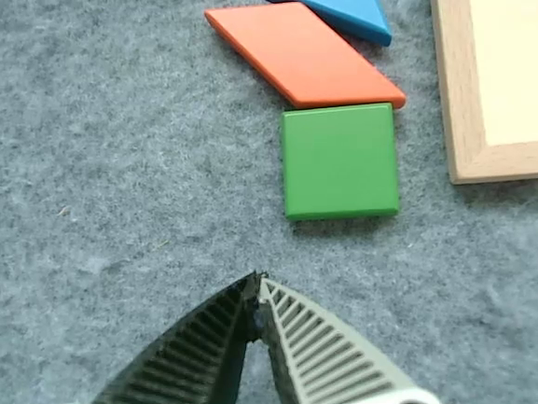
1. Ignoring the half of the frame that the light blue triangle is in, which half remains to look at, right or left?
1. right
2. left
2.
2. Which side of the frame, right or left, is free of the light blue triangle?
1. right
2. left
2.
3. In a top-to-bottom list of what's in the photo, would the light blue triangle be placed ahead of the green square?
1. yes
2. no
1.
